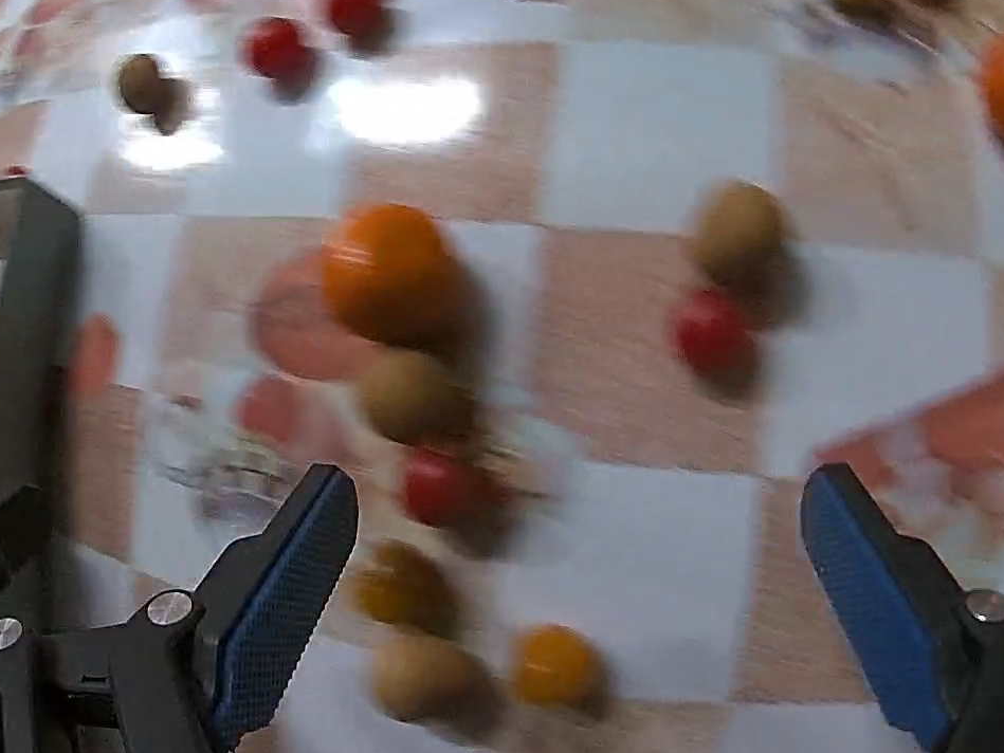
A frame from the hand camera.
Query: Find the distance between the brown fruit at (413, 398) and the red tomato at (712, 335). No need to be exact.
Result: Just about 7 centimetres.
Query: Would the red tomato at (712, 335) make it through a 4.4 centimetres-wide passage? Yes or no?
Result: yes
